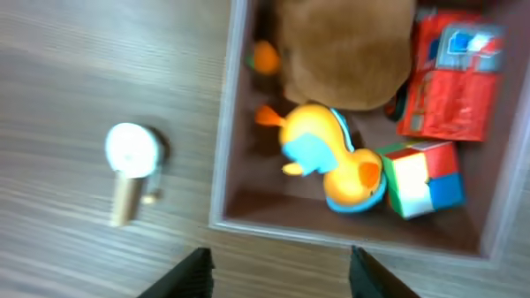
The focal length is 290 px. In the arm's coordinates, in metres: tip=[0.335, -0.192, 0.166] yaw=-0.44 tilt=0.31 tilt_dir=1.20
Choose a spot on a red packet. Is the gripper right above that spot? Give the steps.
Red packet: pixel (450, 80)
Going straight down, the gripper lands at: (286, 167)
Error right in the image ~ 0.112 m
Error up in the image ~ 0.074 m
Image right, in the arm's axes = (cos(yaw), sin(yaw)) = (cos(-0.44), sin(-0.44)) = (0.905, -0.426)
Image up, in the arm's axes = (-sin(yaw), cos(yaw)) = (0.426, 0.905)
Move = error right * image right + error up * image up = 0.112 * (0.905, -0.426) + 0.074 * (0.426, 0.905) = (0.133, 0.019) m
New position = tip + move = (0.335, -0.192) + (0.133, 0.019) = (0.468, -0.173) m
Distance to move = sqrt(0.133**2 + 0.019**2) = 0.134 m
Lined up (within 0.02 m)? 0.134 >= 0.02, so no
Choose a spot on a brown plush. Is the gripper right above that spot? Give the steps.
Brown plush: pixel (348, 49)
Going straight down, the gripper lands at: (286, 167)
Error right in the image ~ 0.039 m
Error up in the image ~ 0.090 m
Image right, in the arm's axes = (cos(yaw), sin(yaw)) = (cos(-0.44), sin(-0.44)) = (0.905, -0.426)
Image up, in the arm's axes = (-sin(yaw), cos(yaw)) = (0.426, 0.905)
Move = error right * image right + error up * image up = 0.039 * (0.905, -0.426) + 0.090 * (0.426, 0.905) = (0.074, 0.065) m
New position = tip + move = (0.335, -0.192) + (0.074, 0.065) = (0.409, -0.127) m
Distance to move = sqrt(0.074**2 + 0.065**2) = 0.098 m
Lined up (within 0.02 m)? 0.098 >= 0.02, so no
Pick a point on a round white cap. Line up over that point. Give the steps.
Round white cap: pixel (132, 168)
Going straight down, the gripper lands at: (286, 167)
Error right in the image ~ -0.142 m
Error up in the image ~ -0.001 m
Image right, in the arm's axes = (cos(yaw), sin(yaw)) = (cos(-0.44), sin(-0.44)) = (0.905, -0.426)
Image up, in the arm's axes = (-sin(yaw), cos(yaw)) = (0.426, 0.905)
Move = error right * image right + error up * image up = -0.142 * (0.905, -0.426) + (-0.001) * (0.426, 0.905) = (-0.129, 0.060) m
New position = tip + move = (0.335, -0.192) + (-0.129, 0.060) = (0.206, -0.132) m
Distance to move = sqrt((-0.129)**2 + 0.060**2) = 0.142 m
Lined up before moving (within 0.02 m)? 0.142 >= 0.02, so no
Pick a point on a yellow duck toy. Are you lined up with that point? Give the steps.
Yellow duck toy: pixel (331, 159)
Going straight down, the gripper lands at: (286, 167)
Error right in the image ~ 0.036 m
Error up in the image ~ 0.015 m
Image right, in the arm's axes = (cos(yaw), sin(yaw)) = (cos(-0.44), sin(-0.44)) = (0.905, -0.426)
Image up, in the arm's axes = (-sin(yaw), cos(yaw)) = (0.426, 0.905)
Move = error right * image right + error up * image up = 0.036 * (0.905, -0.426) + 0.015 * (0.426, 0.905) = (0.039, -0.002) m
New position = tip + move = (0.335, -0.192) + (0.039, -0.002) = (0.374, -0.194) m
Distance to move = sqrt(0.039**2 + (-0.002)**2) = 0.039 m
Lined up (within 0.02 m)? 0.039 >= 0.02, so no
